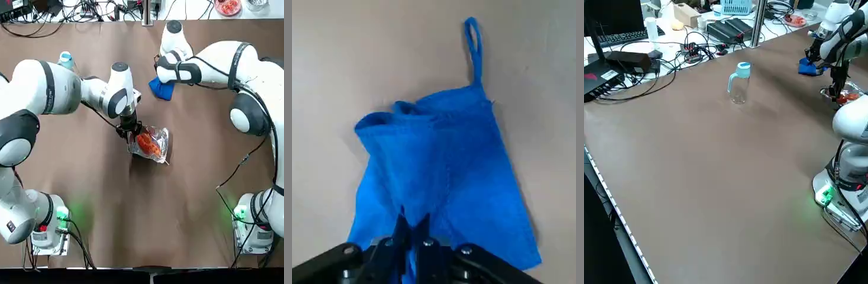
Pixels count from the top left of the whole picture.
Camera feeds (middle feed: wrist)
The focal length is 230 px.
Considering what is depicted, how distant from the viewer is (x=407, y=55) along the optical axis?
16.7 centimetres

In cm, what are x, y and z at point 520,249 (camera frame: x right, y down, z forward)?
(6.0, 7.4, 15.9)

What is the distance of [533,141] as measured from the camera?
16.6cm

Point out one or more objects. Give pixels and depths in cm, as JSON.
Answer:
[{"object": "bright blue cloth", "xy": [445, 177], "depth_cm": 14.5}]

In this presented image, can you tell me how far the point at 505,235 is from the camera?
0.157 meters

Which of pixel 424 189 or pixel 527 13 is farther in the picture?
pixel 527 13

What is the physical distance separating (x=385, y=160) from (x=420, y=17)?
0.106 m

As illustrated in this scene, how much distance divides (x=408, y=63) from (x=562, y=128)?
4.73 inches

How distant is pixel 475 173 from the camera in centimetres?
15.1

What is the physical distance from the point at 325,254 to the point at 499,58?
15.7cm

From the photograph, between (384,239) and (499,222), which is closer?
(384,239)

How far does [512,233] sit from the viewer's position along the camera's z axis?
15.7 cm

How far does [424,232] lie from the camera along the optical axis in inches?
4.85

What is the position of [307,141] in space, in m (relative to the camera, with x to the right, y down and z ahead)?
(-0.103, -0.001, 0.183)

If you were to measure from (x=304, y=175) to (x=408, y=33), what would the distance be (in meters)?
0.140

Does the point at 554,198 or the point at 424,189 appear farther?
the point at 554,198

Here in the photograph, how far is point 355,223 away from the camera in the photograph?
0.523 ft

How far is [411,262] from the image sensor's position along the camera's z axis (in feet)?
0.408
